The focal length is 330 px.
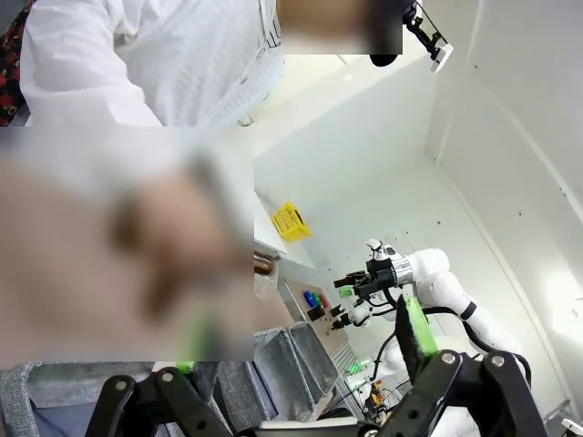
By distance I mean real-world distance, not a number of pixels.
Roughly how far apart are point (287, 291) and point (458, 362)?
2.030m

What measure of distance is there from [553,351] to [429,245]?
2064mm

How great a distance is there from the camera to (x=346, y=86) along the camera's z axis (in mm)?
2023

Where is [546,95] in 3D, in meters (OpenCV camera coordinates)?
(1.432, -0.725, 1.367)

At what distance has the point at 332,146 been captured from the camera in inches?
96.99

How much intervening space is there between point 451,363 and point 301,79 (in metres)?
2.269

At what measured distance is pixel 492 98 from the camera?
187.4 centimetres

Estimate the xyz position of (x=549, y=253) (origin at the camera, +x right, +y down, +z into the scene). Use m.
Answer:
(2.187, 0.253, 2.198)

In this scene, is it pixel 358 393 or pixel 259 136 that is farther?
pixel 259 136

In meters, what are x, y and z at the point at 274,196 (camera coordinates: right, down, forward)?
(-0.142, -0.227, 2.710)

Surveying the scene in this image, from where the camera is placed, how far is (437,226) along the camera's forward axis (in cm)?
338.5

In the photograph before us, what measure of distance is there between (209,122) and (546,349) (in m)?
4.100

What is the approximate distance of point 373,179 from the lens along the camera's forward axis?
3.498 m

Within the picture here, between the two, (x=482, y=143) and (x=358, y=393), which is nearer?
(x=358, y=393)

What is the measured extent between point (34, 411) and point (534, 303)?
4010 millimetres

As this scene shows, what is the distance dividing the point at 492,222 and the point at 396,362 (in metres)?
1.966

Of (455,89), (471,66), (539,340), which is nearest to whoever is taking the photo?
(471,66)

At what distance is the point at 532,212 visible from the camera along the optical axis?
2.182m

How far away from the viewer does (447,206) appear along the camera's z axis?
3.380 meters

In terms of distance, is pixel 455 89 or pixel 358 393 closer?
pixel 358 393

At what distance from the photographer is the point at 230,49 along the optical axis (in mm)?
509

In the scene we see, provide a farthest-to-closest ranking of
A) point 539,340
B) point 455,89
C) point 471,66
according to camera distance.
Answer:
1. point 539,340
2. point 455,89
3. point 471,66

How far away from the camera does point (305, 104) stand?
2.075 meters
